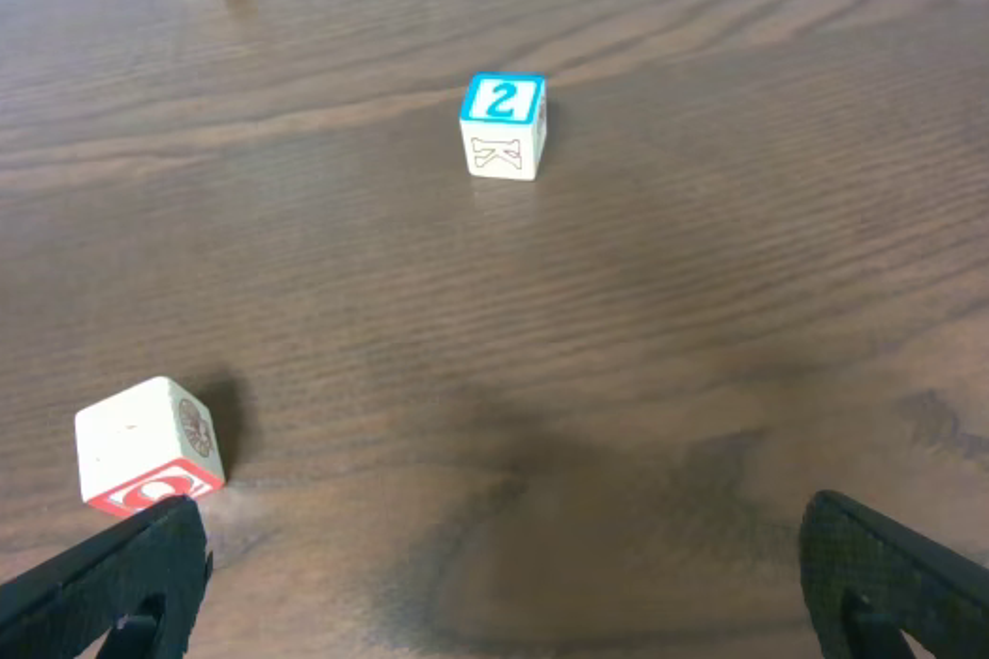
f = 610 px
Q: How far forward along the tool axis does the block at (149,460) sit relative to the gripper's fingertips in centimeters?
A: Around 7.2 centimetres.
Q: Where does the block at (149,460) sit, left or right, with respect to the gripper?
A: Left.
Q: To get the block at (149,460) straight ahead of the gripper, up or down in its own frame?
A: Down.
